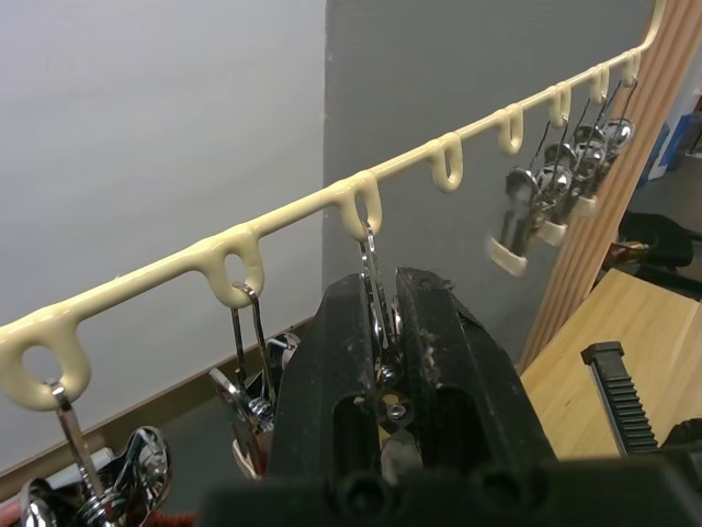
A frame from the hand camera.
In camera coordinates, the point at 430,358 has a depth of 2.7 inches.
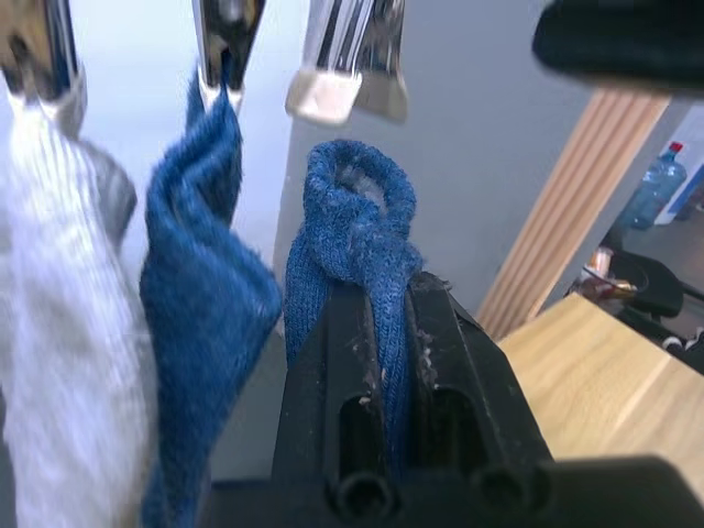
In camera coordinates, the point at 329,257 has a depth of 3.5 inches.
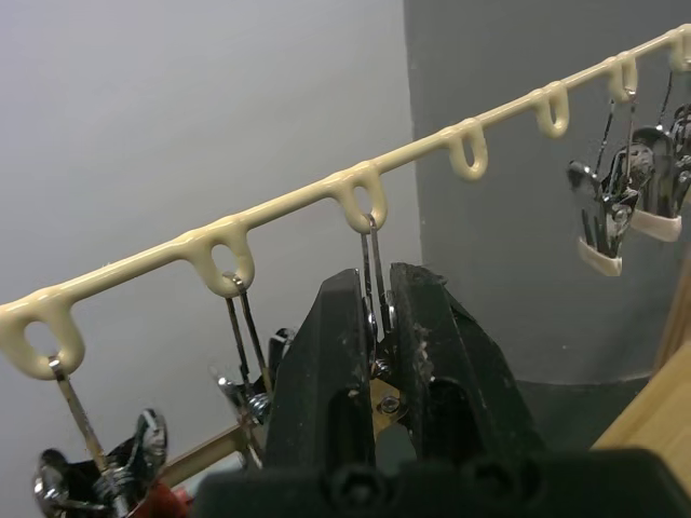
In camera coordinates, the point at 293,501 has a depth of 1.8 inches.
